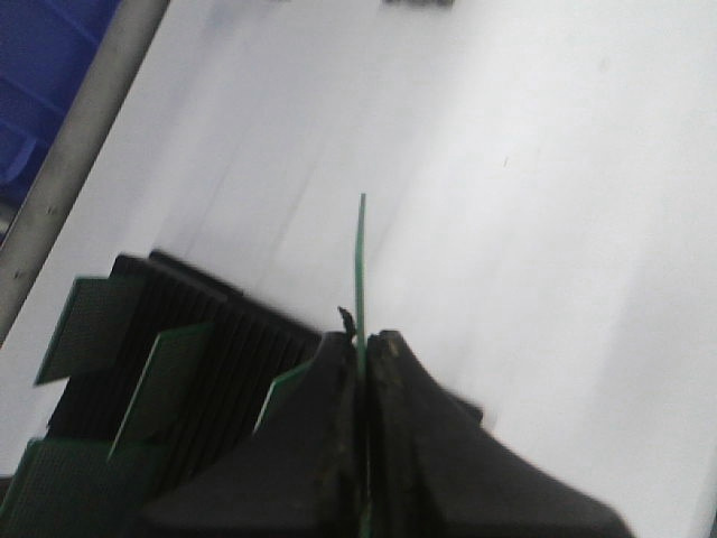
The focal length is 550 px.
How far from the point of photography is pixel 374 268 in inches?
13.54

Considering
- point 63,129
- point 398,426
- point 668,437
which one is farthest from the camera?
point 63,129

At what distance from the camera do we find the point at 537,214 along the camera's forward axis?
312 mm

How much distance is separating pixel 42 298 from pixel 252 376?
0.242m

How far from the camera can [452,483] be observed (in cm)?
6.4

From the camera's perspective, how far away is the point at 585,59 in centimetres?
32.6

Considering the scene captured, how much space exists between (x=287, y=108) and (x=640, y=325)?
0.275 meters

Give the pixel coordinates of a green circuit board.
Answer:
(361, 263)

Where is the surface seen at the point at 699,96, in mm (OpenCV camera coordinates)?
(181, -78, 294)

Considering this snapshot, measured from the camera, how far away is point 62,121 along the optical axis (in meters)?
0.456

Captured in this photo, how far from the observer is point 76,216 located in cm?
46.6

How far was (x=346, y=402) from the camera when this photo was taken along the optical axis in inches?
3.77

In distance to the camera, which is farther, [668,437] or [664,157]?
[664,157]

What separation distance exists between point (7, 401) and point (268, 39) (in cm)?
35.1

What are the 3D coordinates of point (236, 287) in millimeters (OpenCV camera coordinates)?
(-85, 30, 382)

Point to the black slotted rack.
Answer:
(214, 337)

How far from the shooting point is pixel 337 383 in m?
0.098

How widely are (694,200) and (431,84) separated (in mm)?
170

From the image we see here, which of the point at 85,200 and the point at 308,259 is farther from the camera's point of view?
the point at 85,200
